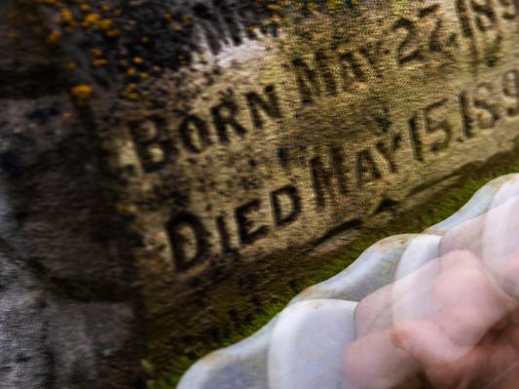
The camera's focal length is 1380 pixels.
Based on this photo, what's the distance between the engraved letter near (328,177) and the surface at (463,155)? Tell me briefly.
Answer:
Best guess: 8.8 cm.
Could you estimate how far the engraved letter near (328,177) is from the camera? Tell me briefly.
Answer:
Roughly 61.4 cm from the viewpoint.
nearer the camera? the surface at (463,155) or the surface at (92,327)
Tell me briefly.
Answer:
It's the surface at (92,327).
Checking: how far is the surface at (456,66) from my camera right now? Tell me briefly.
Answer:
It's 65.9 cm away.
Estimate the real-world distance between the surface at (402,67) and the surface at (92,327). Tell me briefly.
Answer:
Around 18.6 cm.
